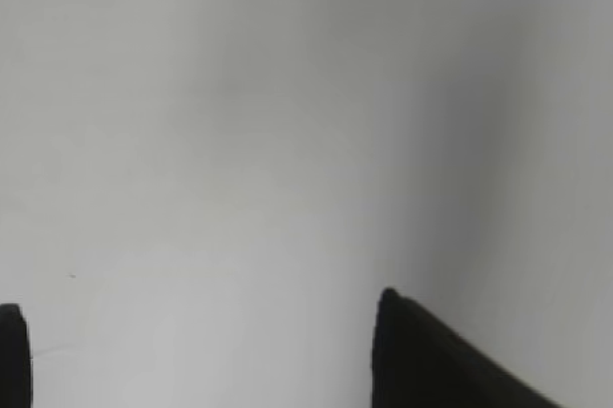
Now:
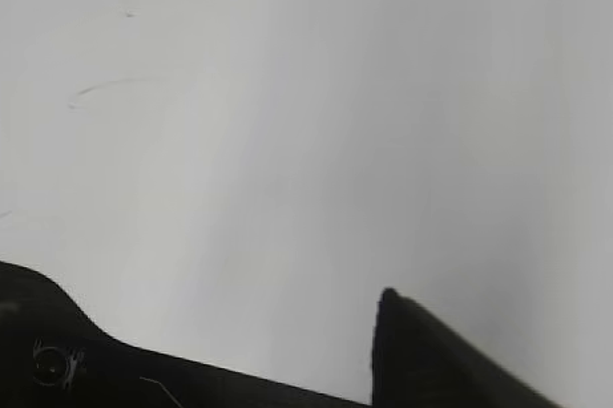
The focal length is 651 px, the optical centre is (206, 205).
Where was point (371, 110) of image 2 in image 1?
[336, 386]
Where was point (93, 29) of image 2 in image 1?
[47, 290]
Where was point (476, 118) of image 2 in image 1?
hidden
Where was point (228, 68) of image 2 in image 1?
[189, 336]
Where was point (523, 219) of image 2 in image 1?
out of view
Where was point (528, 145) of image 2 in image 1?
out of view
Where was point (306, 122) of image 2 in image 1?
[270, 396]
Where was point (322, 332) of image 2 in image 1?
out of view
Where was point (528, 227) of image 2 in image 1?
out of view
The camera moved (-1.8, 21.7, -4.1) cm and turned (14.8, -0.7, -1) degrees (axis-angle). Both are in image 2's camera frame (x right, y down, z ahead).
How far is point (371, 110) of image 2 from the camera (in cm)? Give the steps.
In image 1: (336, 386)
Lens distortion: small
Without the rotation = (336, 386) rotated by (-14.8, 0.7, 1) degrees = (355, 590)
Parallax in y = 590 - 110 = 480 px
Pixels from centre = 590 - 205 = 385 px
Depth = (focal length × move down - pixels from centre × move ahead) / parallax = (651 × 21.7 - 385 × (-4.1)) / 480 = (14126.7 - (-1578.5)) / 480 = 15705.2 / 480 = 32.7 cm
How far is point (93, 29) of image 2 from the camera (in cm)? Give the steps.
In image 1: (47, 290)
Lens distortion: small
Without the rotation = (47, 290) rotated by (-14.8, 0.7, 1) degrees = (41, 468)
Parallax in y = 468 - 29 = 439 px
Pixels from centre = 468 - 205 = 263 px
Depth = (focal length × move down - pixels from centre × move ahead) / parallax = (651 × 21.7 - 263 × (-4.1)) / 439 = (14126.7 - (-1078.3)) / 439 = 15205 / 439 = 34.6 cm
